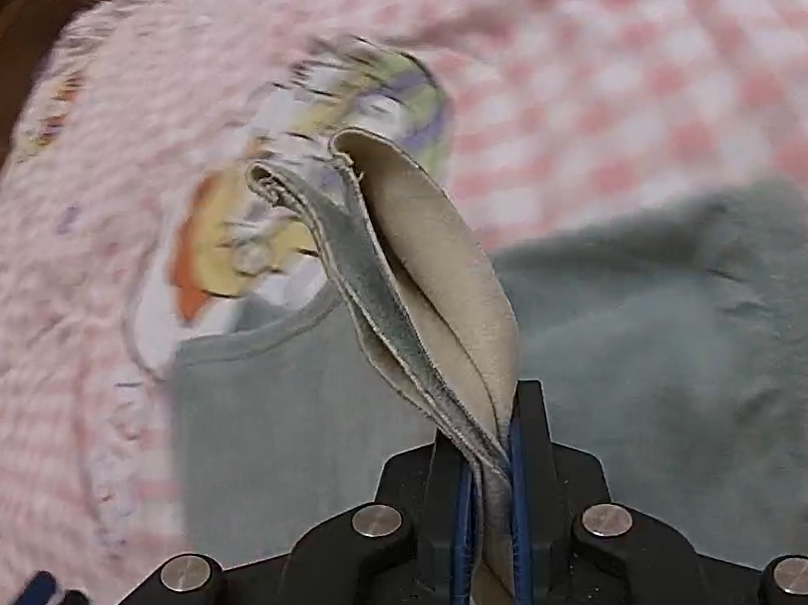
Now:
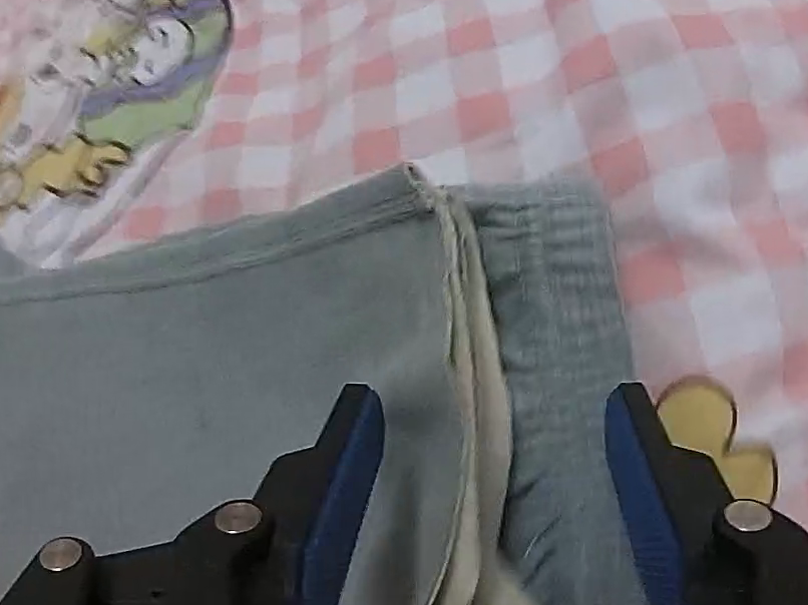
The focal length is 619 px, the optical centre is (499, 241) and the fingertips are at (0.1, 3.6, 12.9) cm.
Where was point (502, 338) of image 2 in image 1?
[744, 290]
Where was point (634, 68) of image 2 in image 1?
[794, 89]
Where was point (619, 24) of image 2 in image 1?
[776, 56]
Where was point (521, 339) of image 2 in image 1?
[757, 289]
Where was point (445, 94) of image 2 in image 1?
[657, 130]
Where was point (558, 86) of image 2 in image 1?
[743, 111]
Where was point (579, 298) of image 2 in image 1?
[798, 253]
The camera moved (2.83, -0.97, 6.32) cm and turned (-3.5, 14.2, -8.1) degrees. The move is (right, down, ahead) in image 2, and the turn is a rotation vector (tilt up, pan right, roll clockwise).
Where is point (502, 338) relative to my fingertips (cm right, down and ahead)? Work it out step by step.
Match in image 1: (744, 290)
Lens distortion: too large to triangulate
Estimated depth: about 13.9 cm
Right of the camera = (x - centre x) * depth / focal length = (502 - 499) * 13.9 / 619 = 0.1 cm
Down from the camera = (y - centre y) * depth / focal length = (338 - 241) * 13.9 / 619 = 2.2 cm
Offset = (right, down, depth) - fingertips = (0.1, 2.2, 13.9) - (0.1, 3.6, 12.9) = (0.0, -1.4, 1.0) cm
Would the fingertips close on that exact spot? maybe
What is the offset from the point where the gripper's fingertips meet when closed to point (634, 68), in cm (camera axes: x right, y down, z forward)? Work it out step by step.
Match in image 1: (794, 89)
Lens distortion: too large to triangulate
Estimated depth: about 17.3 cm
Right of the camera: about 3.9 cm
Down from the camera: about -5.1 cm
Offset = (right, down, depth) - fingertips = (3.9, -5.1, 17.3) - (0.1, 3.6, 12.9) = (3.8, -8.7, 4.4) cm
Would the fingertips close on that exact spot? no
